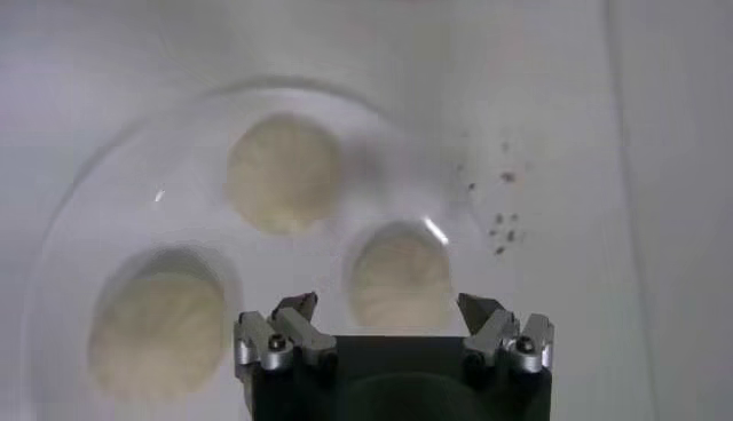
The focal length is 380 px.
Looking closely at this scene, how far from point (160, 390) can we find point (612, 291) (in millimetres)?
406

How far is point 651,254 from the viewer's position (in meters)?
0.39

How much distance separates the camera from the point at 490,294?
13.35 inches

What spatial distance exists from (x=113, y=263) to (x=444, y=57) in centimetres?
32.2

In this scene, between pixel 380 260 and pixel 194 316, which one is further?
pixel 380 260

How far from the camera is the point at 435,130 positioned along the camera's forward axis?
34.4 cm

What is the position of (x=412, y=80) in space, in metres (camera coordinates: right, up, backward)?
(0.039, 0.121, -0.343)

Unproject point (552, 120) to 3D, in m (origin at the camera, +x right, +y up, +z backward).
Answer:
(0.187, 0.094, -0.383)

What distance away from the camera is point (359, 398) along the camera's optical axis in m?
0.13

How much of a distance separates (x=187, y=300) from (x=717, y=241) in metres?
0.54

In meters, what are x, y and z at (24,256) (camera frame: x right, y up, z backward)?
(-0.228, -0.029, -0.245)

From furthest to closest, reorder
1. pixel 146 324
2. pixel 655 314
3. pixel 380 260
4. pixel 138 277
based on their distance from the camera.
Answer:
pixel 655 314 → pixel 380 260 → pixel 138 277 → pixel 146 324

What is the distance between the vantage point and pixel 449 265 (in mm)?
325

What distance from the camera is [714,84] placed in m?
0.46

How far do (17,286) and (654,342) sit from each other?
54.4 centimetres

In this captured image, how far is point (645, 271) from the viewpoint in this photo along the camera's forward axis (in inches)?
15.33

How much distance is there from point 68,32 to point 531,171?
1.312 feet

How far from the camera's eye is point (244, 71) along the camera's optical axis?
0.30 metres

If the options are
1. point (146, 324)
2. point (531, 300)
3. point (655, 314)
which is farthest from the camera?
point (655, 314)

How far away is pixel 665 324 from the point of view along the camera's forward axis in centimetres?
38.4

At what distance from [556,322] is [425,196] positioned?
0.18m

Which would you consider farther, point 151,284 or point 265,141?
point 265,141

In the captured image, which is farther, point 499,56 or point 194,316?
point 499,56
